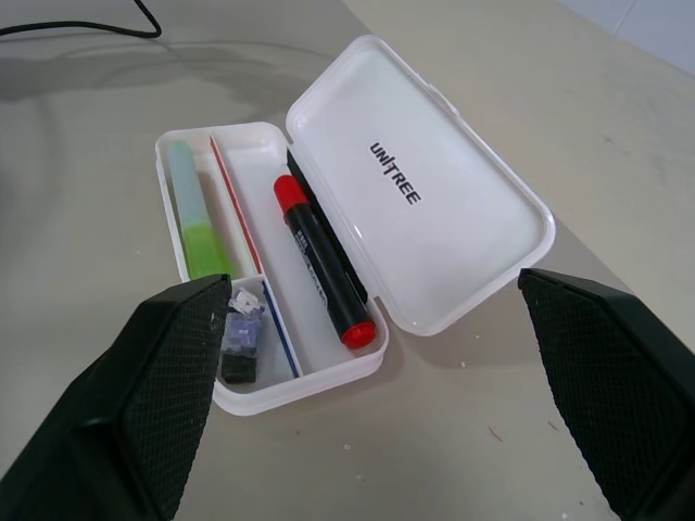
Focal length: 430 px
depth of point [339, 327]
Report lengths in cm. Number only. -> 20.5
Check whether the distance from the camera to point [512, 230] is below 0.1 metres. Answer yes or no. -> No
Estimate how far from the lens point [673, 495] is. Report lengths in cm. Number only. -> 6.1
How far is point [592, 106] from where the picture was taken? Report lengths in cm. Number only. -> 43.0
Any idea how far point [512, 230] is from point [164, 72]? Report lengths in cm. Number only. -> 31.6
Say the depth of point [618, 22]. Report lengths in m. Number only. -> 0.562
